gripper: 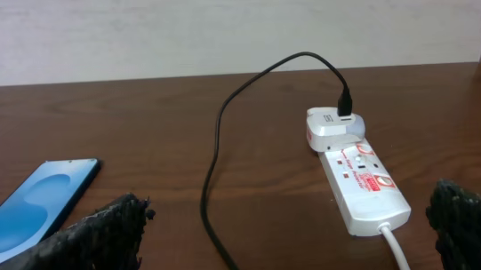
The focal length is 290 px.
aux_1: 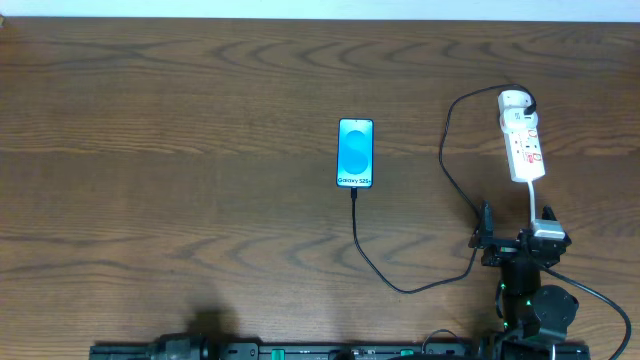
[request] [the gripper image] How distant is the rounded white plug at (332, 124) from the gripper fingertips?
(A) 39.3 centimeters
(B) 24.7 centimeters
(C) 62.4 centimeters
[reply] B
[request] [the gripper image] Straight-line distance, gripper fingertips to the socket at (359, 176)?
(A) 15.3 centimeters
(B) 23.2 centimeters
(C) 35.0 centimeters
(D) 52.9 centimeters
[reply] B
